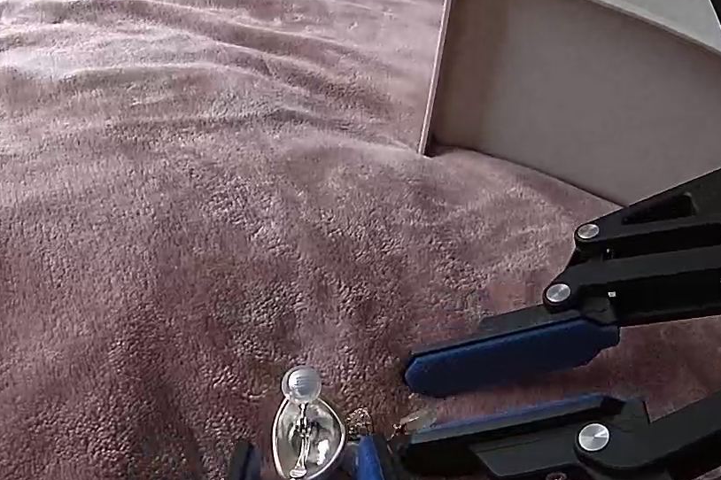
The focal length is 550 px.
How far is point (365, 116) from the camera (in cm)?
25.6
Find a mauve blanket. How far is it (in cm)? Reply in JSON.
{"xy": [28, 236], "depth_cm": 15.5}
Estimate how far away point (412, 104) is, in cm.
26.2
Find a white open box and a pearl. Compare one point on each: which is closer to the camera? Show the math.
White open box: pixel (561, 79), depth ≈ 20.2 cm
Pearl: pixel (309, 445), depth ≈ 12.5 cm
Depths: 12.5 < 20.2
Answer: pearl
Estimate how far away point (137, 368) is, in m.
0.133
